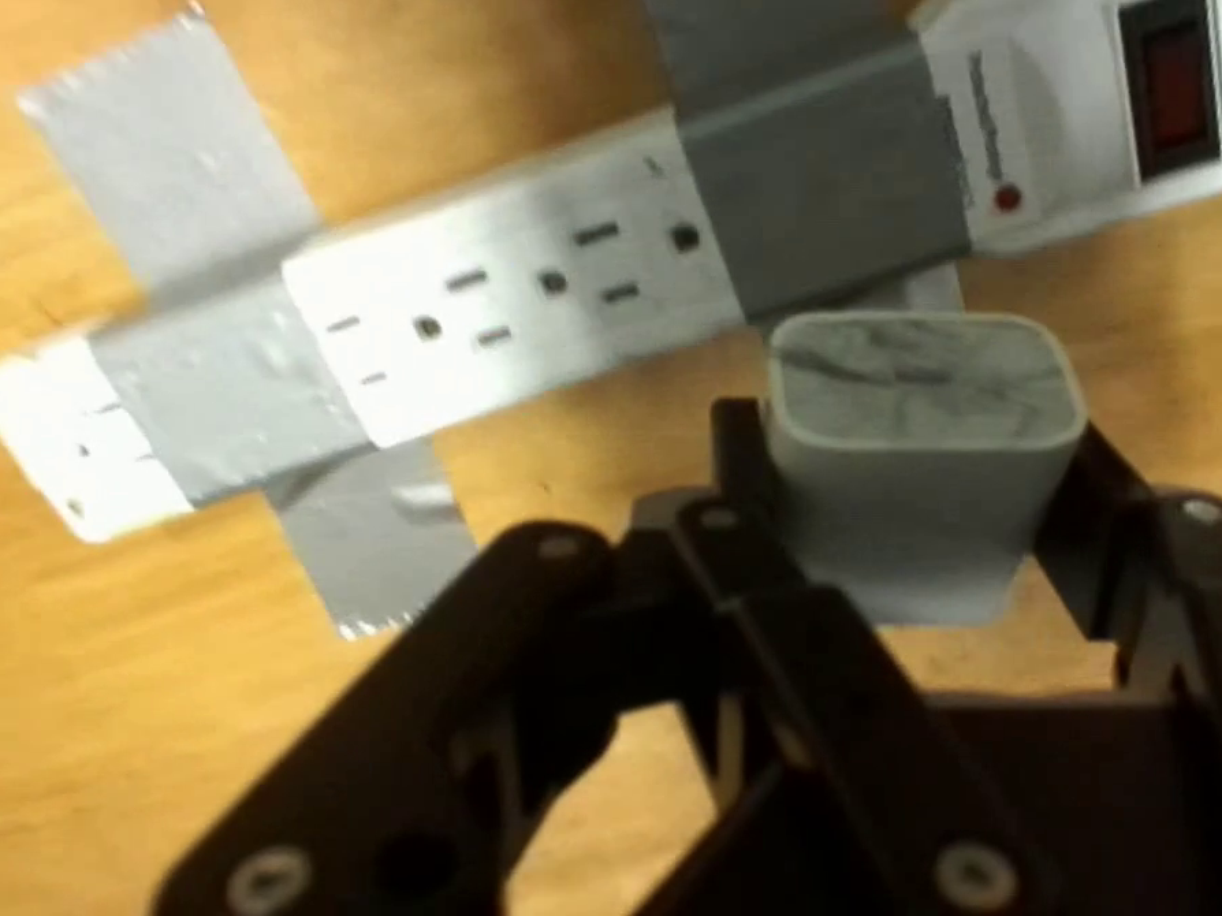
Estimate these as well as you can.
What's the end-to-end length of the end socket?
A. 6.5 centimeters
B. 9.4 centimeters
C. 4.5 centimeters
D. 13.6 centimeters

C

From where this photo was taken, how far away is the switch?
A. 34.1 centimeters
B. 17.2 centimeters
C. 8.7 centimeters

B

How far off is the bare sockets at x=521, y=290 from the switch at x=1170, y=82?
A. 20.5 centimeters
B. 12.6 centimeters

B

